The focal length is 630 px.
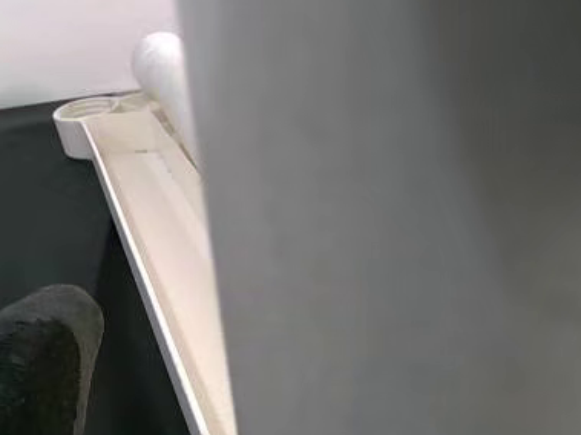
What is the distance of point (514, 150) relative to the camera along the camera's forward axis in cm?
12.0

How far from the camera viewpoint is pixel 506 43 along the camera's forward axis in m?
0.119

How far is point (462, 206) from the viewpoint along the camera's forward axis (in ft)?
0.423

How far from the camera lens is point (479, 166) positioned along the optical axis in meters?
0.125

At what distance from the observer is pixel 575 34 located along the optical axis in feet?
0.368

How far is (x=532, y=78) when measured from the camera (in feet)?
0.383

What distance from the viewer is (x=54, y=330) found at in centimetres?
8.2

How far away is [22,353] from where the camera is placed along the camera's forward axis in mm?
75

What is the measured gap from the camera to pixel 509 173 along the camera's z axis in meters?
0.121
